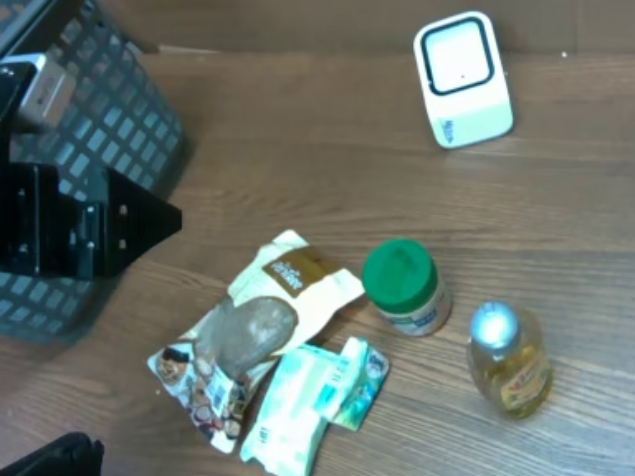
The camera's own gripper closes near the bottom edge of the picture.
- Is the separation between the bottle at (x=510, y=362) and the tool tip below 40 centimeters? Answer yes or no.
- Yes.
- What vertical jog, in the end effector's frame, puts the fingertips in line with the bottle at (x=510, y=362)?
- 13.9 centimeters down.
